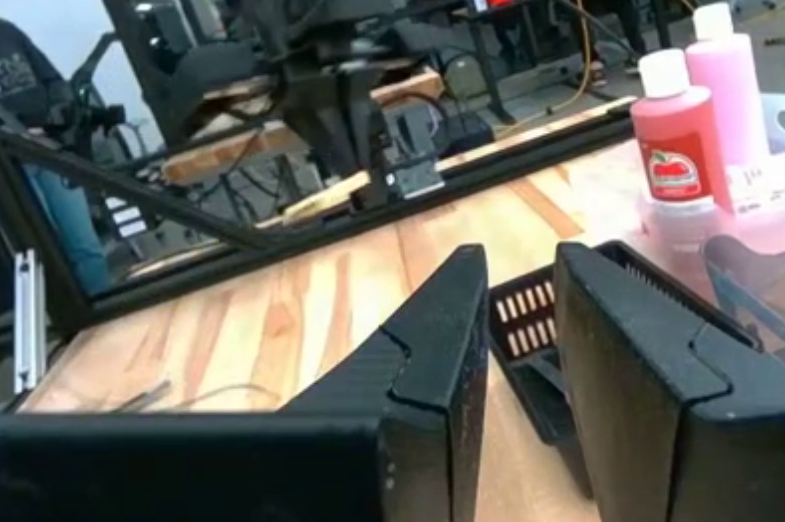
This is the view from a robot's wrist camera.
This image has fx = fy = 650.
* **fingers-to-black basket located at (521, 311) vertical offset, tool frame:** Down: 17.6 cm.
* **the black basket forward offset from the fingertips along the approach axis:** 26.7 cm.
